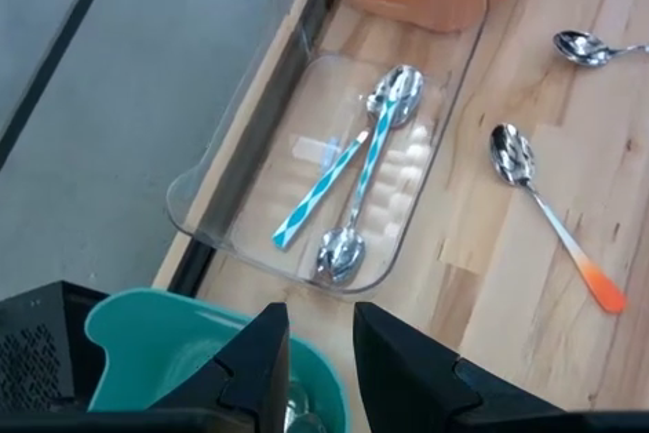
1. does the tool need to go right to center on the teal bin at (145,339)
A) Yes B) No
B)
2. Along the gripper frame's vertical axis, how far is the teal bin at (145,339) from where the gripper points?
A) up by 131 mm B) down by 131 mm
B)
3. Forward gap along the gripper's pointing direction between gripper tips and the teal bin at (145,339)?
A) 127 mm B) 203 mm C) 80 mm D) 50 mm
B)
